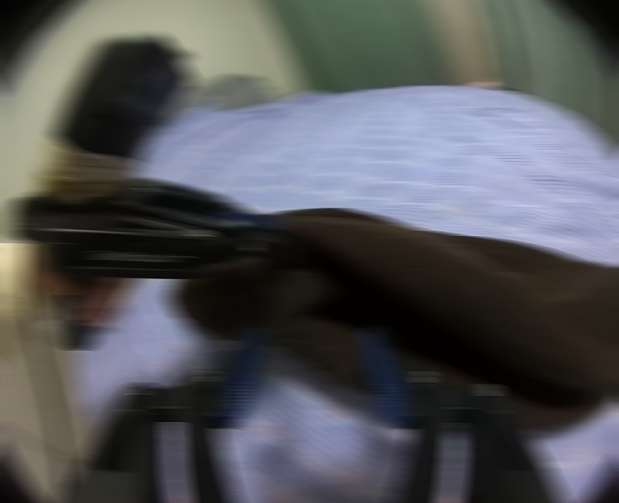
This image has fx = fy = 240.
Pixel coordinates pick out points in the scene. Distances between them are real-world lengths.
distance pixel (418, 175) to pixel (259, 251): 12 inches
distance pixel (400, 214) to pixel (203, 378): 11 inches
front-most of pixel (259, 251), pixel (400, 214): pixel (259, 251)
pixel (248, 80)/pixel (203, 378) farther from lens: pixel (248, 80)
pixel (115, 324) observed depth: 15 inches
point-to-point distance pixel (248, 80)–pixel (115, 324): 67 inches
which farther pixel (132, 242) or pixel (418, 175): pixel (418, 175)
